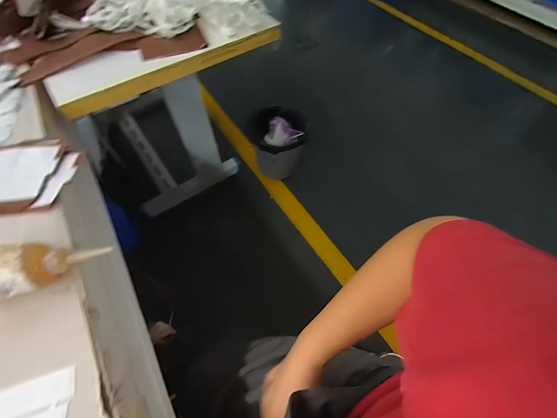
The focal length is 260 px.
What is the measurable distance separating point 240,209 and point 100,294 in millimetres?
1060

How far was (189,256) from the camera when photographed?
1341 mm

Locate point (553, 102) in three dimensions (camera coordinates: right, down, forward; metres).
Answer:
(2.078, -0.803, 1.981)

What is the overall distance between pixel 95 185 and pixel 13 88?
0.749 feet

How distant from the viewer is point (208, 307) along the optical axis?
1261 mm

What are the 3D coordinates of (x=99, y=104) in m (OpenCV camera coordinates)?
(-0.383, -0.223, 0.561)

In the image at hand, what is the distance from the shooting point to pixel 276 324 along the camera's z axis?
1.264 m

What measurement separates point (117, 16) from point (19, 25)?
0.694ft

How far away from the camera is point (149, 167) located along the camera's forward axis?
1.425 m

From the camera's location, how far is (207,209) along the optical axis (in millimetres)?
1382

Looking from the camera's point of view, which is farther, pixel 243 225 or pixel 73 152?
pixel 243 225

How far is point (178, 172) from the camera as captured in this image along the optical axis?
4.590 ft

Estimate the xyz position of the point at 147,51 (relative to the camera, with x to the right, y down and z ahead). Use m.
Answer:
(-0.312, -0.375, 0.624)

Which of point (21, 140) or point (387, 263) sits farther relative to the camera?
point (21, 140)

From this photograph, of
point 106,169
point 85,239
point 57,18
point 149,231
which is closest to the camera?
point 85,239

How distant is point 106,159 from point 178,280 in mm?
631

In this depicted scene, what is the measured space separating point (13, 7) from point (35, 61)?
0.372ft

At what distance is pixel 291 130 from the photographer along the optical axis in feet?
4.282

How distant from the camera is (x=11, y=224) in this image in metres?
0.387

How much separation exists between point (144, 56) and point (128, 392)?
0.668 meters

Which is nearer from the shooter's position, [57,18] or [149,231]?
[57,18]

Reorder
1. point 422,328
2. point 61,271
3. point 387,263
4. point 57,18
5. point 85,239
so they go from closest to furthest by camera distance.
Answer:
1. point 422,328
2. point 387,263
3. point 61,271
4. point 85,239
5. point 57,18

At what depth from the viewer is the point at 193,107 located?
3.184 feet
